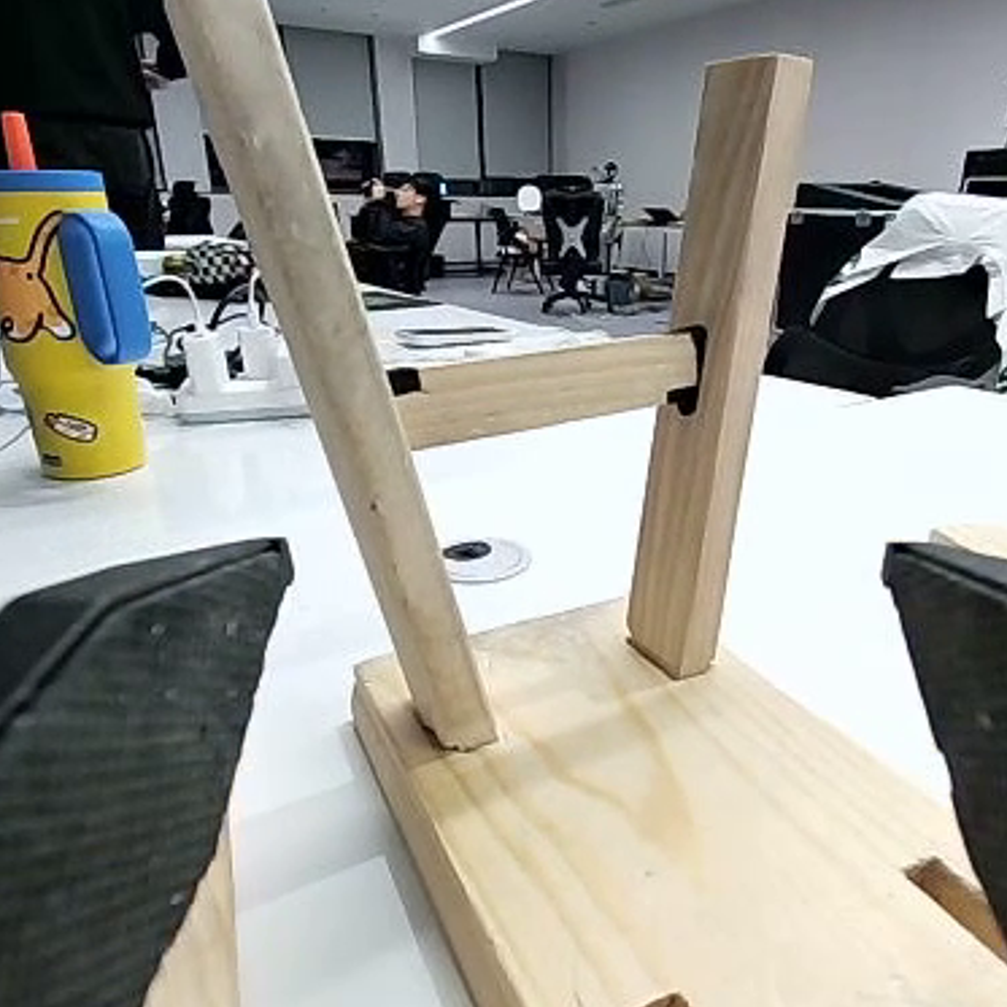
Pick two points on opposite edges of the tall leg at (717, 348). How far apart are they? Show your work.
True size: about 20.4 cm
Edge pixels: (669, 672), (761, 58)
Size in pixels = sqrt((761 - 669)^2 + (672 - 58)^2) = 621 px
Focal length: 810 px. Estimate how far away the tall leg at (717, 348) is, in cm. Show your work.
Distance = focal length * true size / size in pixels = 810 * 20.4 / 621 = 26.6 cm
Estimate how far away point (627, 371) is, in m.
0.27
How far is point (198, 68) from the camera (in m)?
0.18
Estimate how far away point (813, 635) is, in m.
0.38
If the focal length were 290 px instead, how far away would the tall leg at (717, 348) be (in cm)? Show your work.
Distance = focal length * true size / size in pixels = 290 * 20.4 / 621 = 9.5 cm
